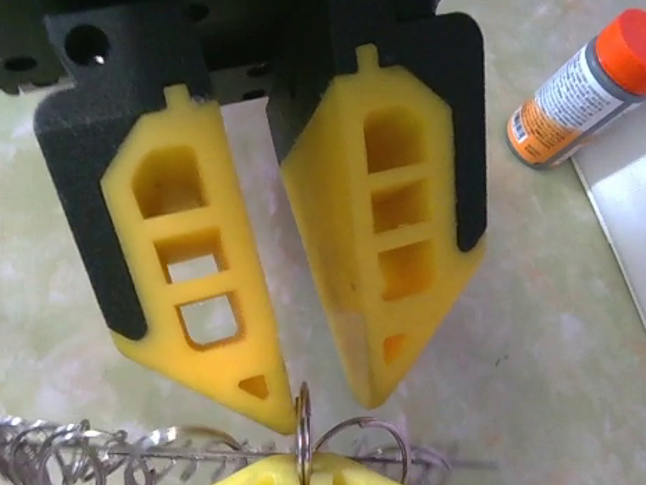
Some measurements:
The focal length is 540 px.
Input: How far does the camera sit from the pale green marbled table at pixel (568, 352)? I need it in centimetres. Use a full sentence.
Output: The pale green marbled table at pixel (568, 352) appears at a camera distance of 36.4 cm.
Input: Which has the lower depth value, the orange-capped small bottle at pixel (595, 84) or the spot at pixel (432, 291)? Use a full sentence.
Output: In this photo, of the orange-capped small bottle at pixel (595, 84) and the spot at pixel (432, 291), the one closer to the camera is the spot at pixel (432, 291).
Input: Which is the more distant of the spot at pixel (56, 289) and the spot at pixel (64, 102)? Use a full sentence.
Output: Of the pair the spot at pixel (56, 289) and the spot at pixel (64, 102), the one farther out is the spot at pixel (56, 289).
Input: I'd like the distance from the camera to the spot at pixel (592, 81). I need it in centimetres. Use a full sentence.
Output: The spot at pixel (592, 81) lies at roughly 35.1 cm from the camera.
Input: The spot at pixel (638, 466) — depth? I need it in centimetres. Use a full sentence.
Output: Relative to the camera, the spot at pixel (638, 466) sits at a depth of 34.5 cm.
Input: what depth is the spot at pixel (399, 409) at
I need it in centimetres. Tell me briefly.
Output: The depth of the spot at pixel (399, 409) is 30.7 cm.
Input: I'm wondering how far the orange-capped small bottle at pixel (595, 84) is from the pale green marbled table at pixel (568, 352). I need it in centimetres. Use a full sentence.
Output: The distance of the pale green marbled table at pixel (568, 352) from the orange-capped small bottle at pixel (595, 84) is about 17.3 cm.
